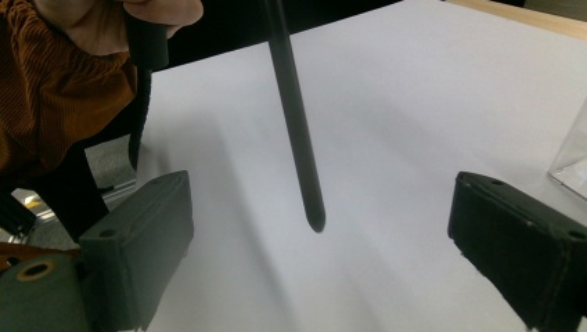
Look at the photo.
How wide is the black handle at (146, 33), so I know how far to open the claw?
0.9 inches
